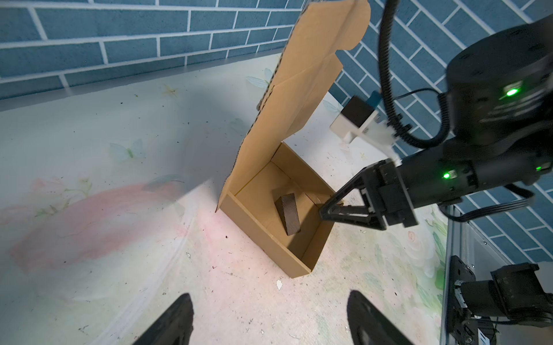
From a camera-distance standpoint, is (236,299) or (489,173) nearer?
(489,173)

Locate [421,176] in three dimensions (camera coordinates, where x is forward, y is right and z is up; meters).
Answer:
(0.192, 0.150, 0.008)

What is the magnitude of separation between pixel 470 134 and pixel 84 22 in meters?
0.459

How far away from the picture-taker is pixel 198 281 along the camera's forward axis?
246mm

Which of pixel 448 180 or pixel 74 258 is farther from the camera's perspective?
pixel 74 258

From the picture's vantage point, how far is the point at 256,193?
0.338 metres

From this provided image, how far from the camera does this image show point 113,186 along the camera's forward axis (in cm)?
25.4

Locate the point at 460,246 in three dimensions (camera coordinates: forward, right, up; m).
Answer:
(0.537, 0.530, -0.159)

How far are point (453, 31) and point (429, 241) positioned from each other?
0.476 m

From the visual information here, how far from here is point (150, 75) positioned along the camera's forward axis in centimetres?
36.6

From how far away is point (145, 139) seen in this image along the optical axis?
0.984 ft

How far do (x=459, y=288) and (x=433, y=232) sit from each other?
13.0cm

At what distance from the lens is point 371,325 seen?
0.071 metres

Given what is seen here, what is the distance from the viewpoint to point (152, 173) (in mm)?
281

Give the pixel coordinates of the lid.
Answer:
(301, 89)

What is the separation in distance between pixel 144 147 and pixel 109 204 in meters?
0.093

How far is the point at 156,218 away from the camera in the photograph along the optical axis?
25.8 cm

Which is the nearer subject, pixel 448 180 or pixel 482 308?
pixel 448 180
